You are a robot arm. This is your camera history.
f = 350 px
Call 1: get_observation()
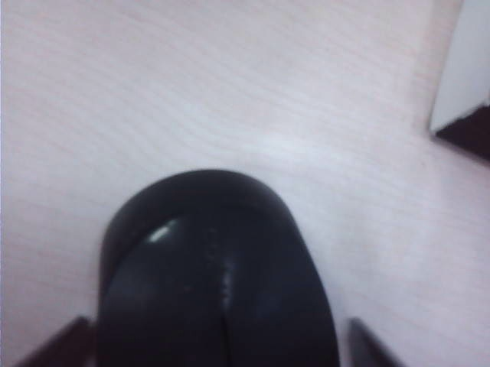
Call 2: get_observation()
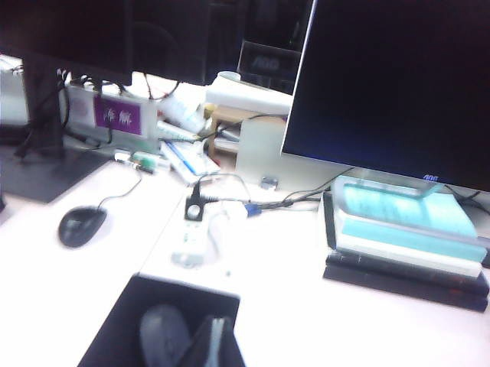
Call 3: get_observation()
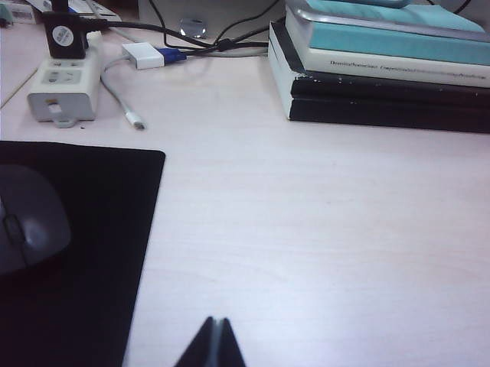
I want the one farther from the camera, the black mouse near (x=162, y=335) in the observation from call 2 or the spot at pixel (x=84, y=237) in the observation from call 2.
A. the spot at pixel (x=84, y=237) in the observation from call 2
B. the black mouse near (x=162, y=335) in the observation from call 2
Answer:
A
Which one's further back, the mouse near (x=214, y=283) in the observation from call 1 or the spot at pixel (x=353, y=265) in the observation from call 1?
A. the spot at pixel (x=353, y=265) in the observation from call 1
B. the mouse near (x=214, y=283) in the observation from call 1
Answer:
A
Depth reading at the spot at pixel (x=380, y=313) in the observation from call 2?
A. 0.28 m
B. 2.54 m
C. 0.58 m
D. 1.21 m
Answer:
C
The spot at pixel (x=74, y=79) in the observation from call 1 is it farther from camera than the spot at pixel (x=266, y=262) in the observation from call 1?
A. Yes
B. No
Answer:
A
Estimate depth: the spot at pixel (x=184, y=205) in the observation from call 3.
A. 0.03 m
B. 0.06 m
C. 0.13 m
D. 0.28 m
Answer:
D
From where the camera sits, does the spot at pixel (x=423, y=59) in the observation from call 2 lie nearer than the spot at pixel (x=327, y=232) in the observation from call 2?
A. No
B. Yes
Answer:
B
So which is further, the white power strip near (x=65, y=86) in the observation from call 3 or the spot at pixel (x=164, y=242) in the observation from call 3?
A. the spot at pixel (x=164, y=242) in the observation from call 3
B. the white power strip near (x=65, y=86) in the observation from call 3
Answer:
B
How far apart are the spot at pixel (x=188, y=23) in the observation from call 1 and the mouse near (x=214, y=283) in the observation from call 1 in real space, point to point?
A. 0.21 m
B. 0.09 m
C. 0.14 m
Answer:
B
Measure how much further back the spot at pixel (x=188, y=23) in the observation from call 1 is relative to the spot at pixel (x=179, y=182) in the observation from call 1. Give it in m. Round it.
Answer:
0.02 m
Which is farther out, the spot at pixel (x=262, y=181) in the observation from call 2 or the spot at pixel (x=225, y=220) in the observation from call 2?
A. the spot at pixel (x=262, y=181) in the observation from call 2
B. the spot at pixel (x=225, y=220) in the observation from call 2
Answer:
A
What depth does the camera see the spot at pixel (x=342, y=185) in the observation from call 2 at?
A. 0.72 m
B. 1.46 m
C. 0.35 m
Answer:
A
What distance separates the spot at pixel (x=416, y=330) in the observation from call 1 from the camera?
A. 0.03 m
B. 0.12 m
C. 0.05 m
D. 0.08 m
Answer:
B
